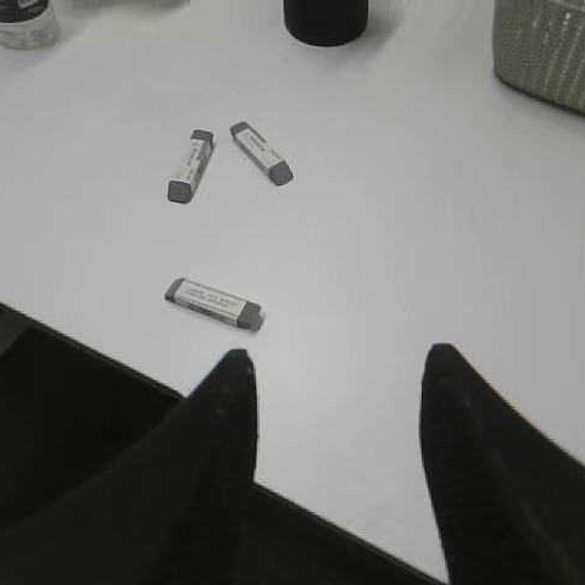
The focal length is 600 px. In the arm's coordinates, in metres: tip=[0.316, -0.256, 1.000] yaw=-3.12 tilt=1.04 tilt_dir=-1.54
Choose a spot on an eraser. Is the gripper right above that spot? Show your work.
Eraser: at (246, 137)
Going straight down, the gripper lands at: (348, 571)
Offset right in the image ≈ -0.068 m
Offset up in the image ≈ 0.287 m
Image right, in the arm's axes = (cos(yaw), sin(yaw)) = (cos(-3.12), sin(-3.12)) = (-1.000, -0.022)
Image up, in the arm's axes = (-sin(yaw), cos(yaw)) = (0.022, -1.000)
Move = offset right · image right + offset up · image up = -0.068 · (-1.000, -0.022) + 0.287 · (0.022, -1.000) = (0.074, -0.286) m
New position = tip + move = (0.316, -0.256) + (0.074, -0.286) = (0.390, -0.542) m
Distance to move = √(0.074² + (-0.286)²) = 0.295 m
Lined up (within 0.02 m)? 0.295 ≥ 0.02, so no
